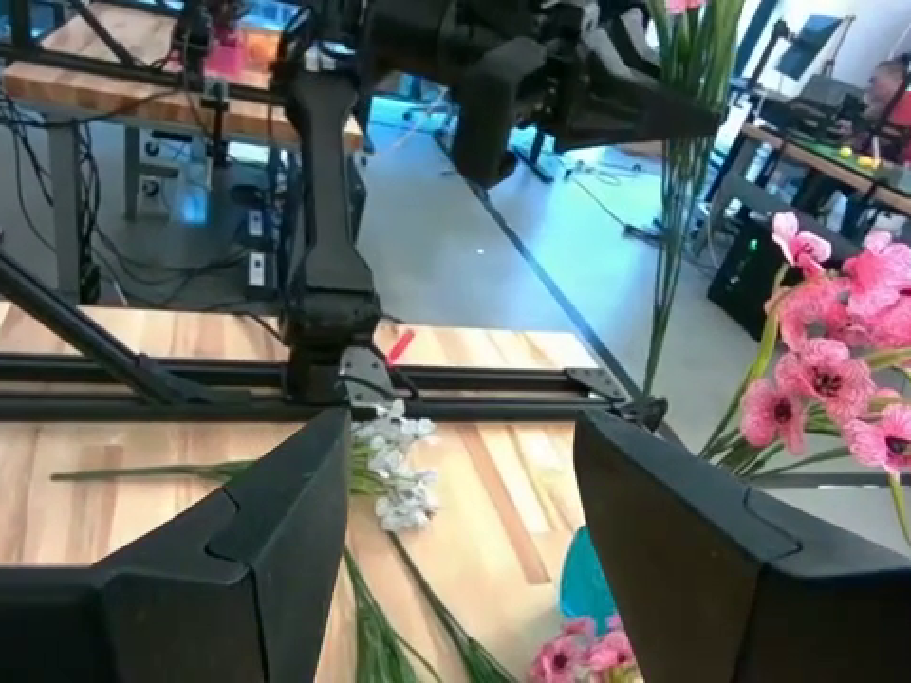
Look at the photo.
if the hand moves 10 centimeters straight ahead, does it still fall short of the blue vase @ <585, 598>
yes
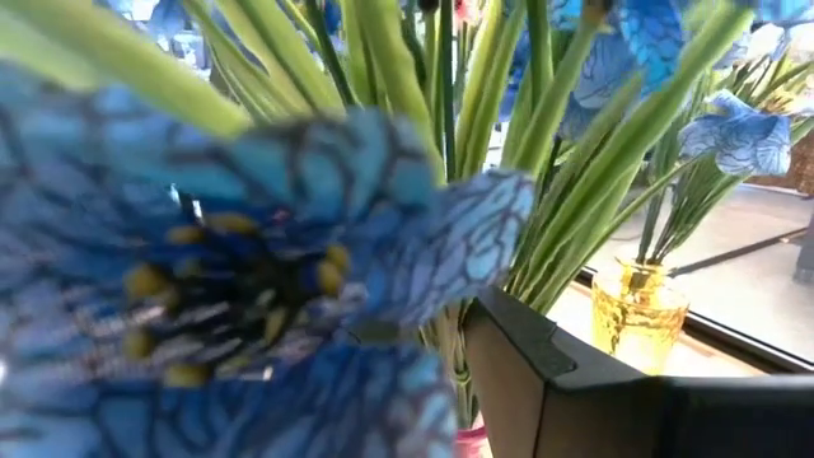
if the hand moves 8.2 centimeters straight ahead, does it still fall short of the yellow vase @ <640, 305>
yes
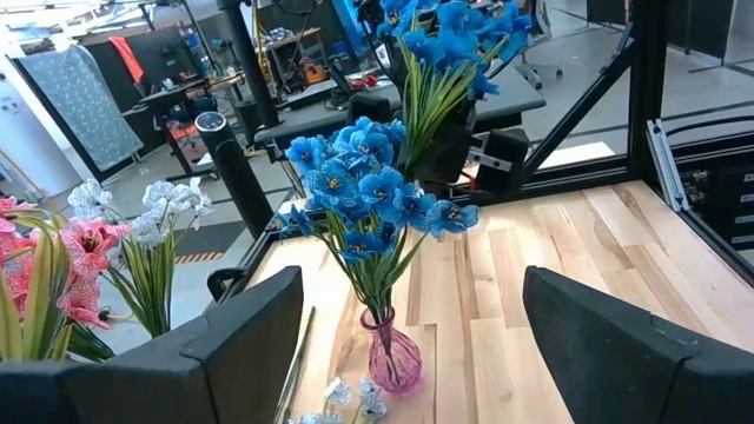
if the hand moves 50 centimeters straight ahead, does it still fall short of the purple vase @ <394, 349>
no
